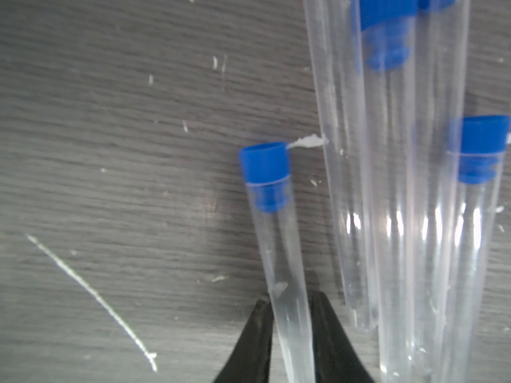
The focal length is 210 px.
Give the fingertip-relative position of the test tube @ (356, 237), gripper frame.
Right: 1.1 inches, up: 1.2 inches, forward: 0.3 inches
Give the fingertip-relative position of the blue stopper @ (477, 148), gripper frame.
Right: 2.5 inches, up: 2.6 inches, forward: 0.2 inches
